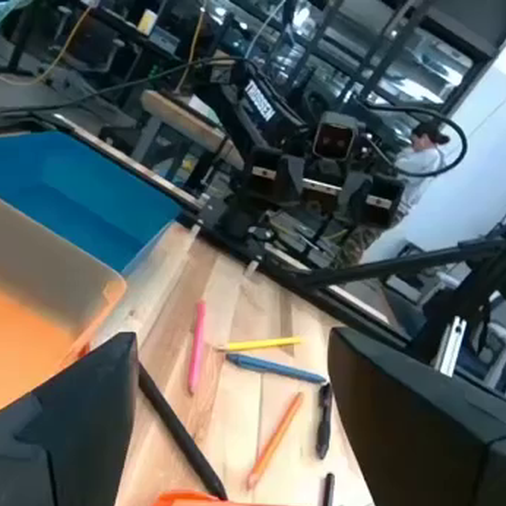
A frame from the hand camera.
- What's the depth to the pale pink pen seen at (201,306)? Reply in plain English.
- 51.9 cm.
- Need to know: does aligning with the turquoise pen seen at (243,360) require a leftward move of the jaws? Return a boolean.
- false
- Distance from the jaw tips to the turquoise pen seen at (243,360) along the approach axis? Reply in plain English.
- Around 31.2 cm forward.
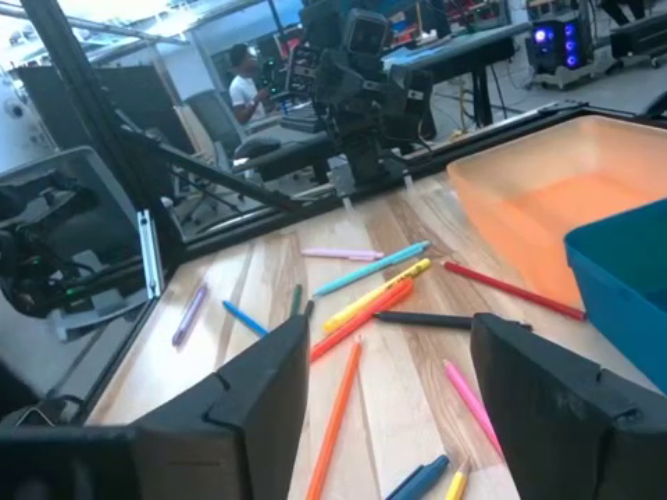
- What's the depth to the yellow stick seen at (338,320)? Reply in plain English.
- 43.9 cm.
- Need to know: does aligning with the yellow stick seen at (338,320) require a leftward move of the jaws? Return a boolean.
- true
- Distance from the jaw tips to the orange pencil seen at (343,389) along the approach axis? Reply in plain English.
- Around 19.5 cm forward.
